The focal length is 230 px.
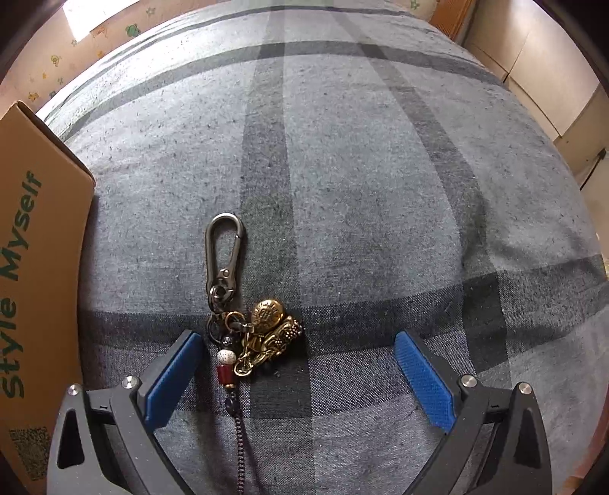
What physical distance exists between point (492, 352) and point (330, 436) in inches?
3.63

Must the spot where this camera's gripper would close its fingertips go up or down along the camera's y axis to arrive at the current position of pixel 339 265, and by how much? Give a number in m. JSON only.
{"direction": "up", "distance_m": 0.036}

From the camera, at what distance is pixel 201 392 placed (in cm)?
9.1

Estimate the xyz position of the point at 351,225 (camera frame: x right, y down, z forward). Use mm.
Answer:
(25, -18, 111)

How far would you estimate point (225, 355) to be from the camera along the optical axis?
94 millimetres

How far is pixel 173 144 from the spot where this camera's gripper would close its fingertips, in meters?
0.155

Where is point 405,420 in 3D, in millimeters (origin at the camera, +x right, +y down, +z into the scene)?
(47, 70, 80)

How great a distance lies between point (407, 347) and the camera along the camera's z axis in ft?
0.280

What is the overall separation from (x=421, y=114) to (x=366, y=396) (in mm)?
190

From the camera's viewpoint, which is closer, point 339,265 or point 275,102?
point 339,265

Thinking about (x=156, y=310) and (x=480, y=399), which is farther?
(x=156, y=310)

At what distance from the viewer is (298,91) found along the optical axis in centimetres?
14.7

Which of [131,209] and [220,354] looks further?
[131,209]

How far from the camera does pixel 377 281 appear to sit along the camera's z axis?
10.2cm

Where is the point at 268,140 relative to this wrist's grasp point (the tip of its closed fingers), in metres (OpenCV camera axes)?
(-0.021, -0.114, 0.002)

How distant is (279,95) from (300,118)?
37 millimetres

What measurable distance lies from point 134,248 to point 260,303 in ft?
0.279

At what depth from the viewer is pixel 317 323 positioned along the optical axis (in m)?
0.099

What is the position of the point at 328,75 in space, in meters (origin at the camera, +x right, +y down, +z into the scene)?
(0.025, -0.164, 0.154)

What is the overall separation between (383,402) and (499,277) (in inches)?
3.65

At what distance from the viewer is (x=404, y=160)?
0.120 meters

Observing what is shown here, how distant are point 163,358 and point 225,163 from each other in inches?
4.35

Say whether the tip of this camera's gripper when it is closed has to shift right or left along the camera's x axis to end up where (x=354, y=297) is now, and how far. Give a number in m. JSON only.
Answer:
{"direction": "right", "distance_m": 0.023}

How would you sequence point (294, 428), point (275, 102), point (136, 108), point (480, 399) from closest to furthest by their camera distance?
point (480, 399), point (294, 428), point (275, 102), point (136, 108)

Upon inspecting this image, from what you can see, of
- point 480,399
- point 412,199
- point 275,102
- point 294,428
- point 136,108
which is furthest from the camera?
point 136,108

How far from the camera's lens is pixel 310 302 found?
10.3 centimetres

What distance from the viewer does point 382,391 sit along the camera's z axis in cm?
8.6
